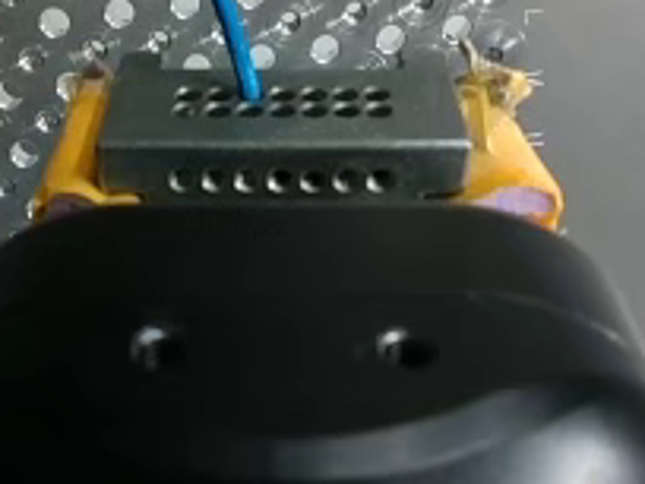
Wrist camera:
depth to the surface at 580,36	30 cm.
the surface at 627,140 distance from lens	31 cm.
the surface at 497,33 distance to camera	29 cm.
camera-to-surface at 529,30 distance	29 cm.
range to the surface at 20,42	28 cm.
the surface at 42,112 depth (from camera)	30 cm.
